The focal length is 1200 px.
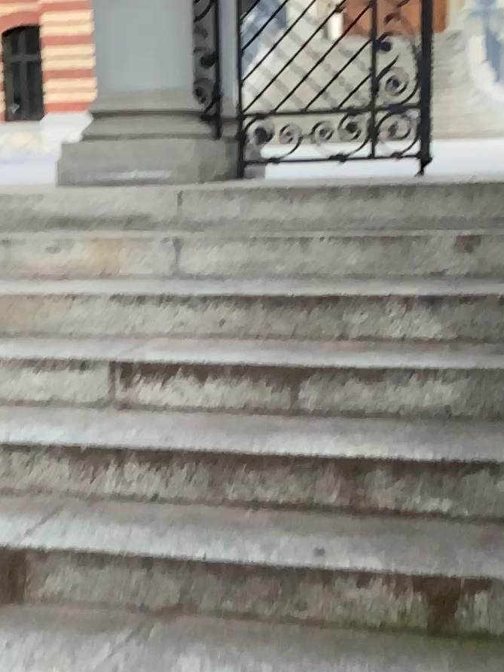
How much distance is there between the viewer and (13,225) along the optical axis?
3.96 meters

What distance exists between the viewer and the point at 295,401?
3039 mm

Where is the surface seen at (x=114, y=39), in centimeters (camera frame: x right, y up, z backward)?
(-51, 112, -449)

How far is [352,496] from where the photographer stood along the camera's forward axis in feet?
8.74

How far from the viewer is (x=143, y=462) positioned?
2.85 m

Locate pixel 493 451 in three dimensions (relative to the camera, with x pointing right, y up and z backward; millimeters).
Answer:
(551, -264, -2756)

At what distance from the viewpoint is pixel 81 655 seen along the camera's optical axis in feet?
7.49

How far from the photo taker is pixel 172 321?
3404 millimetres

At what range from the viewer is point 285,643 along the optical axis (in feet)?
7.60

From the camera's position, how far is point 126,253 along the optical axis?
12.2 ft

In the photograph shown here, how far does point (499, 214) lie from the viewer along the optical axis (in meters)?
3.72

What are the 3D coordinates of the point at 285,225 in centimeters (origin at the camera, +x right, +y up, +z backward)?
(10, 35, -377)
